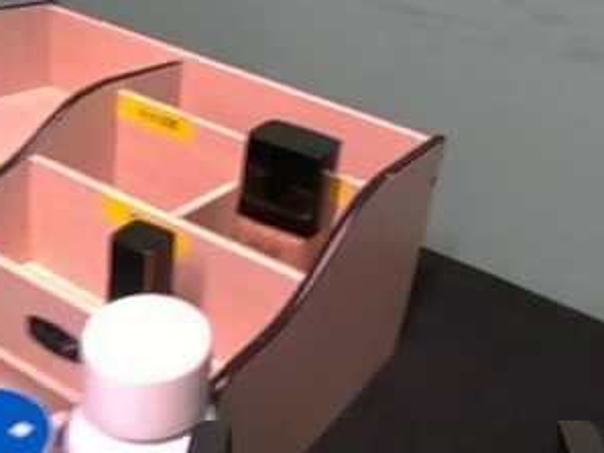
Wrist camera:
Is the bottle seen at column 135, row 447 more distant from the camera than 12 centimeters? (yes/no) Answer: yes
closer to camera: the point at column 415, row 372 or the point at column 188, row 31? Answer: the point at column 415, row 372
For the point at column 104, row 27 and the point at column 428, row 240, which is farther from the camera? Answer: the point at column 428, row 240
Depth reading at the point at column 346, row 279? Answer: 35.2 centimeters
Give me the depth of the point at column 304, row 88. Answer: 60.9 centimeters
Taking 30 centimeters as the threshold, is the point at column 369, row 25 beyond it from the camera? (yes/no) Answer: yes
